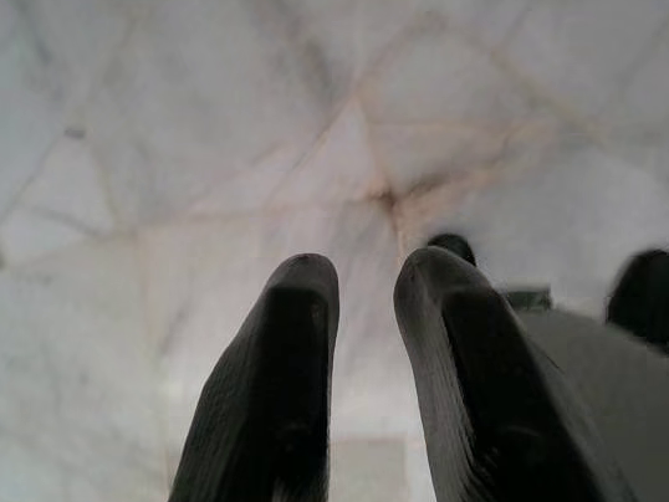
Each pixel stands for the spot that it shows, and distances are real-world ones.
Euclidean distance pixel (616, 146) to pixel (668, 42):
13.7 cm.
pixel (423, 275) depth:
8.5 cm.
distance camera to pixel (555, 165):
62.5 cm.
depth gap pixel (90, 317) vs pixel (668, 42):
16.0 cm.
distance pixel (423, 275) to pixel (489, 62):
62.4 cm.
sensor-to-pixel (489, 62) distance:
63.0 cm.
